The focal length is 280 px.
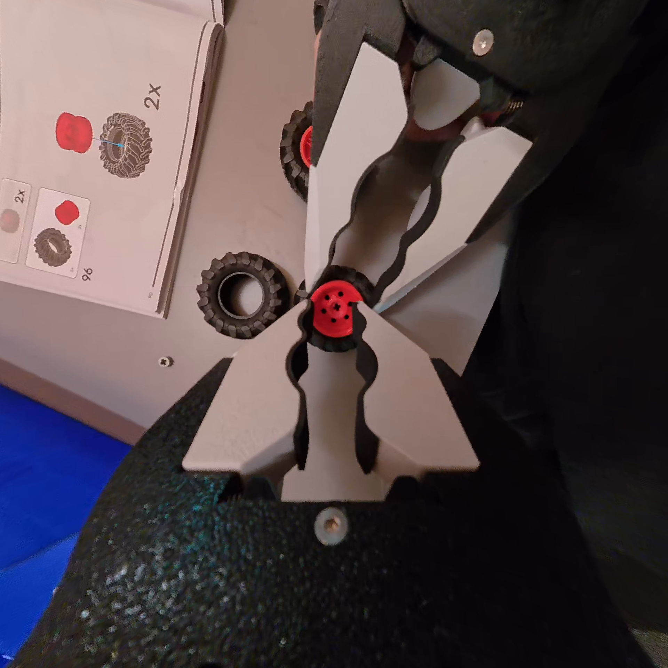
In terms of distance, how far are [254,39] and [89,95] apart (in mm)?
113

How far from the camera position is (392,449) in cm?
6.7

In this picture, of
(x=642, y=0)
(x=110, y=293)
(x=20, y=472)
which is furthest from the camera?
(x=110, y=293)

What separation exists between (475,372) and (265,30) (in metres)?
0.281

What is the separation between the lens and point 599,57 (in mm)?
88

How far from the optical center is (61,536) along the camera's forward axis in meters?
0.122

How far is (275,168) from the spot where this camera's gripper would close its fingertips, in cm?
11.3

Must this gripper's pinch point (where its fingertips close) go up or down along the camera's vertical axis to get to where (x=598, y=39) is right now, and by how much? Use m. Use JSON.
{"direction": "up", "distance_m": 0.074}

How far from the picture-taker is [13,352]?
197 mm

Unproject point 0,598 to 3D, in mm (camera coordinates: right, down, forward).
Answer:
(-243, 193, 204)

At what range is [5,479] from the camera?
0.134m

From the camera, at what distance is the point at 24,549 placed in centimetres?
11.1

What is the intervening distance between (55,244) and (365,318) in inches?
8.70

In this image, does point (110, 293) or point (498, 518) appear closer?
point (498, 518)

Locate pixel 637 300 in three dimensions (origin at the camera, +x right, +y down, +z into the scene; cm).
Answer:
(13.5, -1.5, 12.5)

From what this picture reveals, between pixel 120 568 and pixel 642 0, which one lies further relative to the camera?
pixel 642 0

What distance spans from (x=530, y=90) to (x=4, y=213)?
30.3 cm

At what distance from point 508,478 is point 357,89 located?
128 millimetres

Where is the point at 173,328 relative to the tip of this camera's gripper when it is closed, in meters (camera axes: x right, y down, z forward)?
(-0.113, 0.010, 0.044)

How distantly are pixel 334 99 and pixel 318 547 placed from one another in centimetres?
13.3

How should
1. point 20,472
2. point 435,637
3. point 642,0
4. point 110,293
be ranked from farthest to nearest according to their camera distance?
point 110,293, point 20,472, point 642,0, point 435,637

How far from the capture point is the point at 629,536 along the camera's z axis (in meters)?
0.145

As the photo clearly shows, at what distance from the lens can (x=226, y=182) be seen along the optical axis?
0.191 meters

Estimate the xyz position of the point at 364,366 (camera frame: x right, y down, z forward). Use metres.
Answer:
(0.012, 0.012, 0.106)

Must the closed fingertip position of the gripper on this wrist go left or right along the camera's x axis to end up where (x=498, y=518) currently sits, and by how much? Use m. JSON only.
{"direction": "right", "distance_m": 0.032}

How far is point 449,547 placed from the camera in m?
0.047

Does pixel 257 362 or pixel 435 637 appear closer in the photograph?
pixel 435 637
